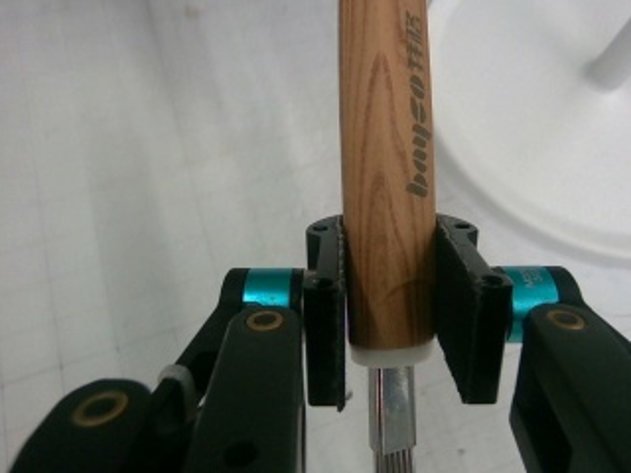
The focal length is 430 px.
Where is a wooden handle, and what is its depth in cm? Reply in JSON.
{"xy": [385, 64], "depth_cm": 9.0}
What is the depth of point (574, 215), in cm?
20.3
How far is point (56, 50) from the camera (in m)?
0.233
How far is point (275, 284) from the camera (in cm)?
8.3
